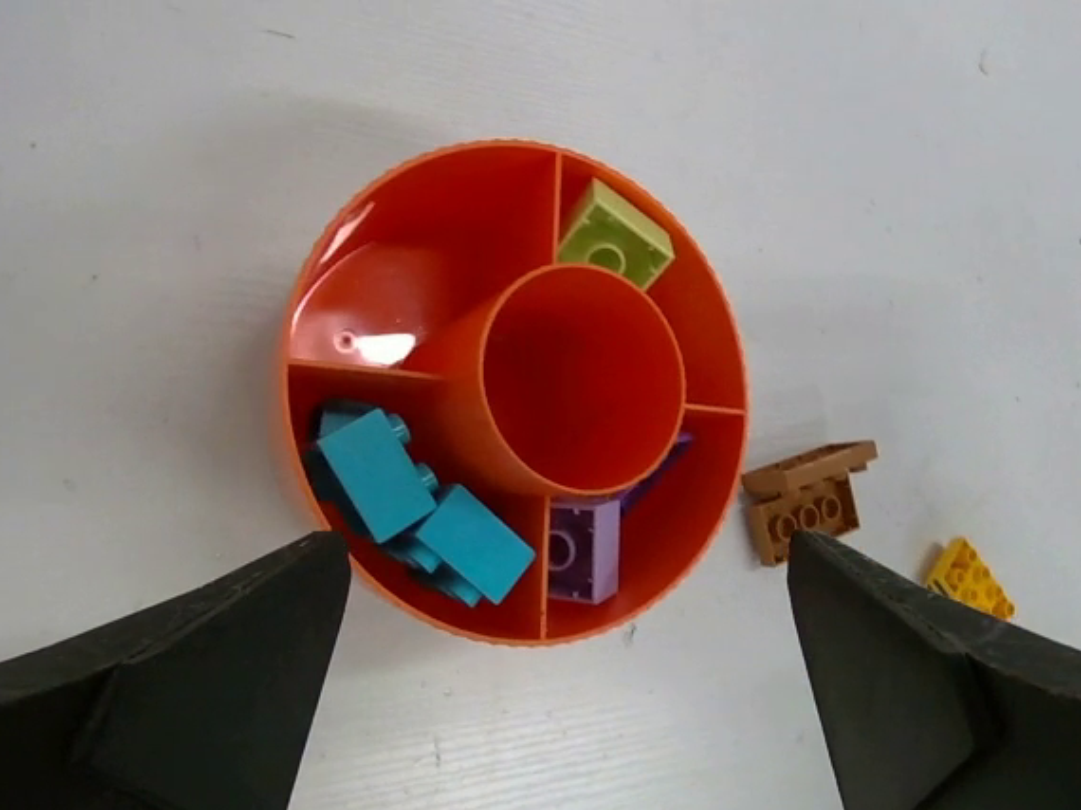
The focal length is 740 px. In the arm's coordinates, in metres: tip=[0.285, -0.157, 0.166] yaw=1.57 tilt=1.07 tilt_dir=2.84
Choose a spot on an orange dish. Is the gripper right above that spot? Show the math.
Orange dish: pixel (387, 266)
Spot straight below the gripper: (463, 546)
Offset right in the picture ≈ -0.007 m
Offset up in the picture ≈ 0.102 m
Picture right, in the arm's axes = (cos(yaw), sin(yaw)) = (cos(1.57), sin(1.57)) = (0.001, 1.000)
Picture up, in the arm's axes = (-sin(yaw), cos(yaw)) = (-1.000, 0.001)
Move = offset right × picture right + offset up × picture up = -0.007 × (0.001, 1.000) + 0.102 × (-1.000, 0.001) = (-0.102, -0.007) m
New position = tip + move = (0.285, -0.157) + (-0.102, -0.007) = (0.183, -0.164) m
Length of the move = √((-0.102)² + (-0.007)²) = 0.102 m
Lined up (within 0.02 m)? 0.102 ≥ 0.02, so no
